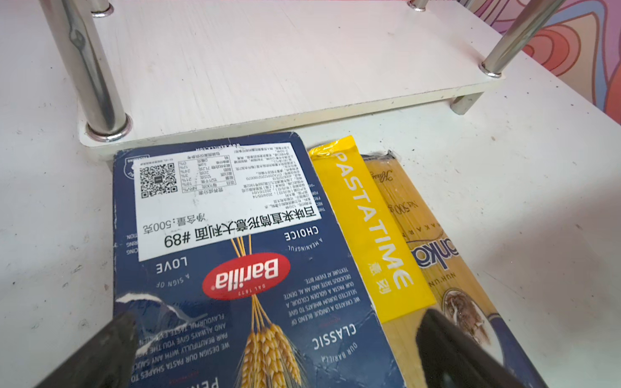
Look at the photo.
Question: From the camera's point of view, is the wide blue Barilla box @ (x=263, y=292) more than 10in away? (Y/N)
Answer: N

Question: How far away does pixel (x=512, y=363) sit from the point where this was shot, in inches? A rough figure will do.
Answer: Around 10in.

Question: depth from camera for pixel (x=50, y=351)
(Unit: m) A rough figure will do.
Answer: 0.17m.

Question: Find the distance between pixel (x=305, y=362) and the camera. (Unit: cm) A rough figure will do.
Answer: Looks like 15cm.

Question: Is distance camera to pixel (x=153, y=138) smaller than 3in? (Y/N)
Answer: N

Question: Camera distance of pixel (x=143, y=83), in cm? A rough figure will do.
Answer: 22cm from the camera.

